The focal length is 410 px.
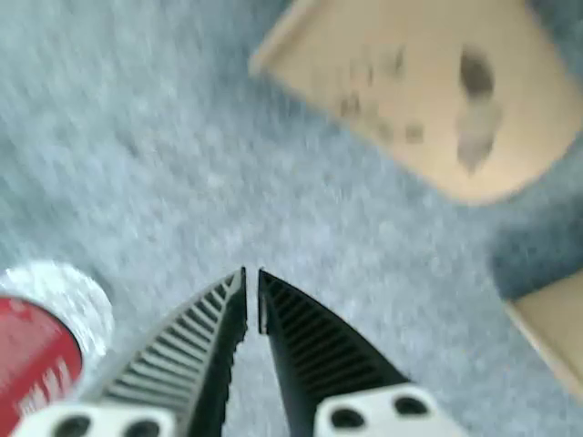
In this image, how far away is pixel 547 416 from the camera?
0.223 m

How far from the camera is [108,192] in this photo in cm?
19.9

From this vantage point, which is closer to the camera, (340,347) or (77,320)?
(340,347)

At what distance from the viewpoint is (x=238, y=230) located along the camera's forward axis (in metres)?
0.199

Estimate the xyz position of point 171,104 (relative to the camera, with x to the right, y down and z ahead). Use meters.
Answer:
(-0.051, -0.049, 0.179)

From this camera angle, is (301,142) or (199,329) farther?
(301,142)

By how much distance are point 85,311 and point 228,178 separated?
0.103 meters

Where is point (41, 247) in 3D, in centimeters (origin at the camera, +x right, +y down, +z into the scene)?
(-13.0, 1.5, 21.6)

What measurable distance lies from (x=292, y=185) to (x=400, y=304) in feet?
0.265

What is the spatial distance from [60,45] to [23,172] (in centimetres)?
6.5

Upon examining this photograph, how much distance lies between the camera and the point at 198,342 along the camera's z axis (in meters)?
0.096

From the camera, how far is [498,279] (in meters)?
0.193

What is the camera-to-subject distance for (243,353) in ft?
0.755

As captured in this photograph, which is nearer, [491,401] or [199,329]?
[199,329]

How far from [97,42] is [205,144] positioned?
0.060 metres

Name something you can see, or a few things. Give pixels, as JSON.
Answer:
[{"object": "blurred paper cup", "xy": [428, 100]}]

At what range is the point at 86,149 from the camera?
19.2 centimetres

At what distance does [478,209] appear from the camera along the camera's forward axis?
0.181 m
